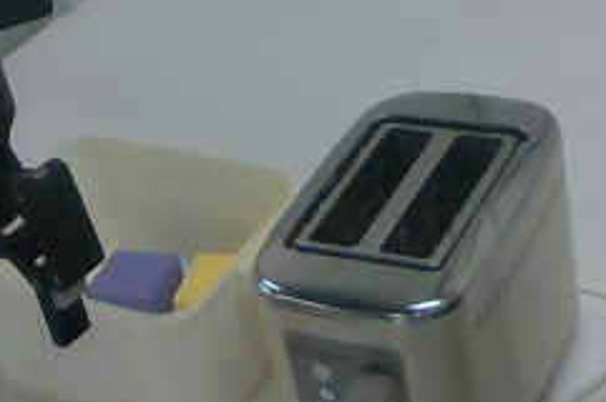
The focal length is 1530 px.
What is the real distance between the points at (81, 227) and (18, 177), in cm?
3.9
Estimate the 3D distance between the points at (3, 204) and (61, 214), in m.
0.031
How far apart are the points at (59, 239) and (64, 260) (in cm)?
1.0
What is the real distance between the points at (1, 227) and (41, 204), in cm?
4.8
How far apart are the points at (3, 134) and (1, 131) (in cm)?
0.2
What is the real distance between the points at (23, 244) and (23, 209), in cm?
3.2
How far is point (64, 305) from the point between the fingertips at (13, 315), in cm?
6.3
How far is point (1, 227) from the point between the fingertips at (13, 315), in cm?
7.3
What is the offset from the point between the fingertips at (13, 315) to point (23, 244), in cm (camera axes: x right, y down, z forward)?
1.2, -4.0, -6.2
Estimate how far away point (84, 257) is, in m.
0.740
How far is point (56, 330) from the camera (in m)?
0.766
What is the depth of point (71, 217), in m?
0.729
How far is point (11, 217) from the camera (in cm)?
75.8
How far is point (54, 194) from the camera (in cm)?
72.1
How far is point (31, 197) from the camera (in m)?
0.711
